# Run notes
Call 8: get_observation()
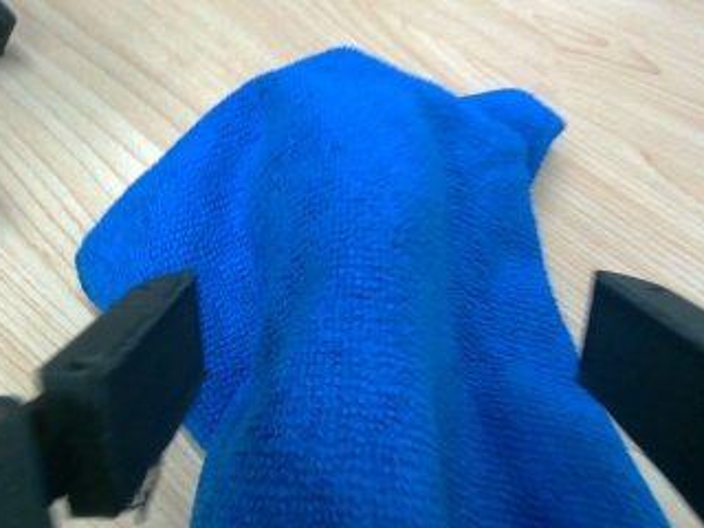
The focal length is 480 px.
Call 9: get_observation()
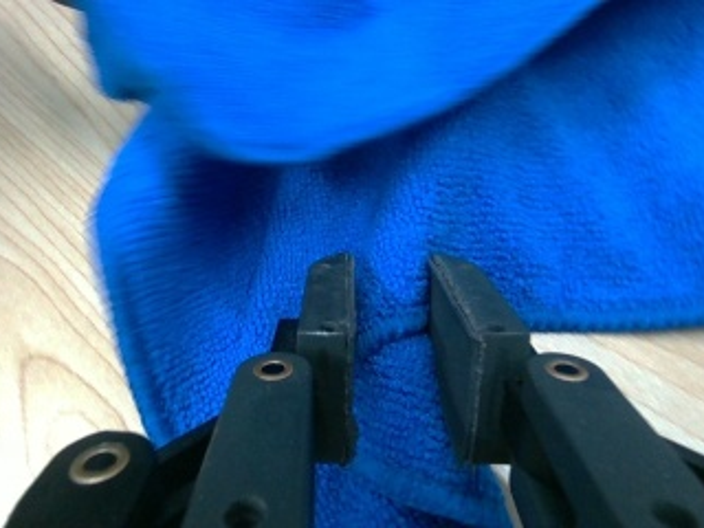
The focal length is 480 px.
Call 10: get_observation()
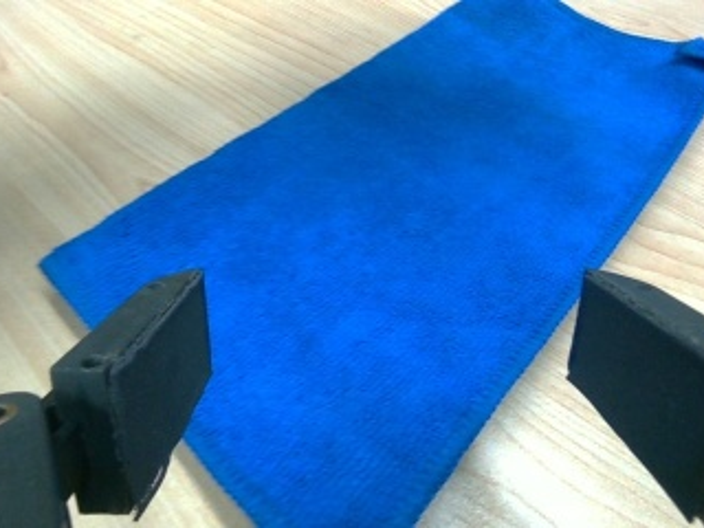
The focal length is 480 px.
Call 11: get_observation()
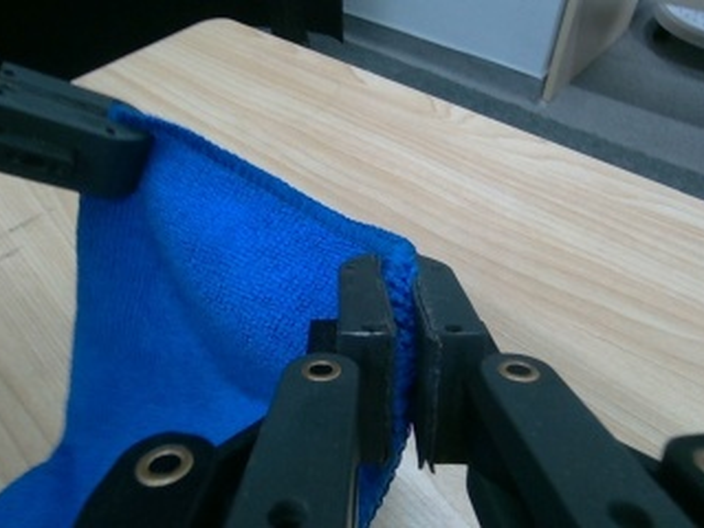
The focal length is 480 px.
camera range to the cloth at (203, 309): 14.2 centimetres
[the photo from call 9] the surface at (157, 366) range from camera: 9.5 centimetres
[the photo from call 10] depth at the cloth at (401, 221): 19.0 centimetres
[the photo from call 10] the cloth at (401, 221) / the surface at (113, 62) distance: 20.3 centimetres
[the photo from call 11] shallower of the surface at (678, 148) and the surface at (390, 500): the surface at (390, 500)
